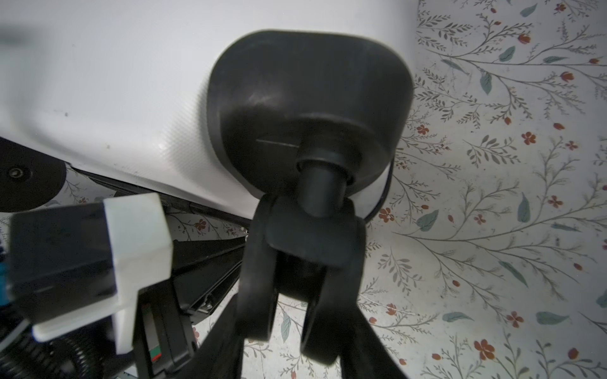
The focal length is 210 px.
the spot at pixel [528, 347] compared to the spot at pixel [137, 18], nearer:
the spot at pixel [137, 18]
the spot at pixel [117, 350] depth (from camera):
4.7 inches
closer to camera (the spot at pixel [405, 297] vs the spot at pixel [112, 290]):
the spot at pixel [112, 290]
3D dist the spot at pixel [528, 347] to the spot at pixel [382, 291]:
5.9 inches
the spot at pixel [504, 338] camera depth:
9.1 inches
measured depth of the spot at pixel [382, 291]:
10.2 inches
